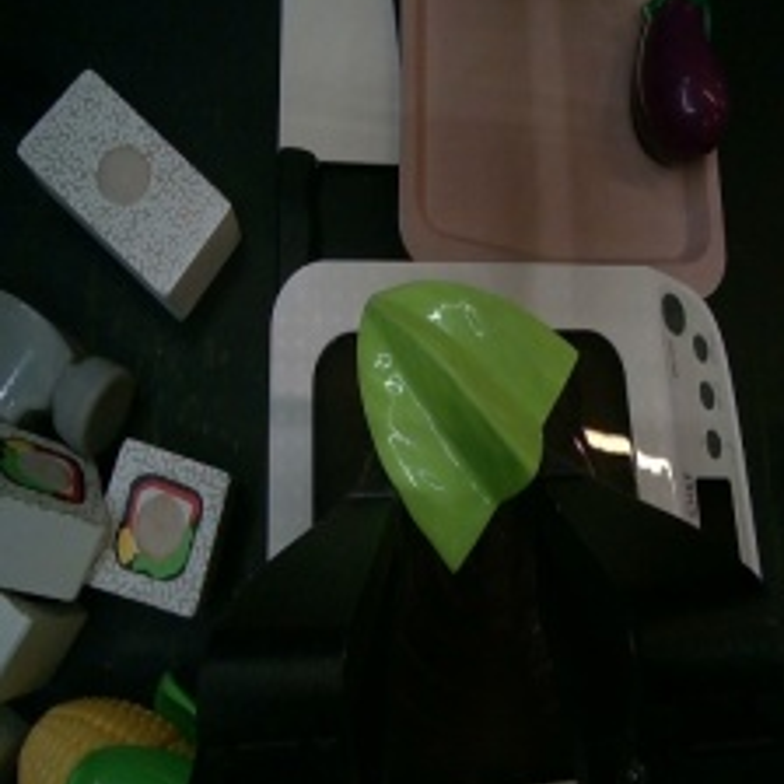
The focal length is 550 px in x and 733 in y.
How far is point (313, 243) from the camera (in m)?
0.21
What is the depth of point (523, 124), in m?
0.24
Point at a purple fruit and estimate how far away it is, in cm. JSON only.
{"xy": [680, 96], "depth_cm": 22.2}
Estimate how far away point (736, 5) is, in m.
0.28
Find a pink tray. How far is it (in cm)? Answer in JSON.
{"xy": [519, 47], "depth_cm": 24.7}
